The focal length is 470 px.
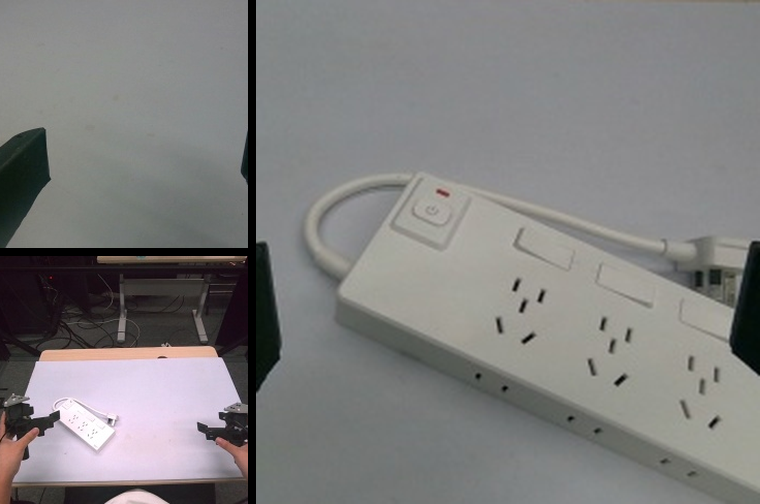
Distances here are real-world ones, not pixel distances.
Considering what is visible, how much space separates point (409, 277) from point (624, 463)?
0.128m

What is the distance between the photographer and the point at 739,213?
331mm

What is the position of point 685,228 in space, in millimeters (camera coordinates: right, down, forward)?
(112, -15, 310)

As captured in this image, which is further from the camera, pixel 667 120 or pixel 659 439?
pixel 667 120

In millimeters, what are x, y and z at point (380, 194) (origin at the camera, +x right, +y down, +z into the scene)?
(-72, -32, 262)

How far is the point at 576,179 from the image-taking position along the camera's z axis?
310 mm

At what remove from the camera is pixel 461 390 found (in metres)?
0.212

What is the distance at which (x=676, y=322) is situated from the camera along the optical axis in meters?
0.235

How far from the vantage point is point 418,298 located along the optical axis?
8.10 inches

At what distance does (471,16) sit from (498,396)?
0.314 m

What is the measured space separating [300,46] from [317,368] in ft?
0.757

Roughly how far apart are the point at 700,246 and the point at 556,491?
0.150 m

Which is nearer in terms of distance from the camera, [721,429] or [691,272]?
[721,429]

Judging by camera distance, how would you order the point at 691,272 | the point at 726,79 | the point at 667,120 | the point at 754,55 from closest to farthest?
1. the point at 691,272
2. the point at 667,120
3. the point at 726,79
4. the point at 754,55

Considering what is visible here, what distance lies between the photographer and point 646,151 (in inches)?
13.56

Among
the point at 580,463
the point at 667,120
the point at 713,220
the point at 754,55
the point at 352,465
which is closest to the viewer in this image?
the point at 352,465

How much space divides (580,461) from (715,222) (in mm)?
189

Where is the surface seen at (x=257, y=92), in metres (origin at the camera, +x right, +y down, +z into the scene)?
(-0.155, -0.099, 0.280)

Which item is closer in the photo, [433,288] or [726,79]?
[433,288]

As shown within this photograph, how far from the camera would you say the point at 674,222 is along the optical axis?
31.1 centimetres

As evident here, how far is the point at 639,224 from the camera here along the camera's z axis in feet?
0.991

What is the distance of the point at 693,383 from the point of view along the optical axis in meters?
0.219

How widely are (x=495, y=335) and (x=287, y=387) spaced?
9.1cm
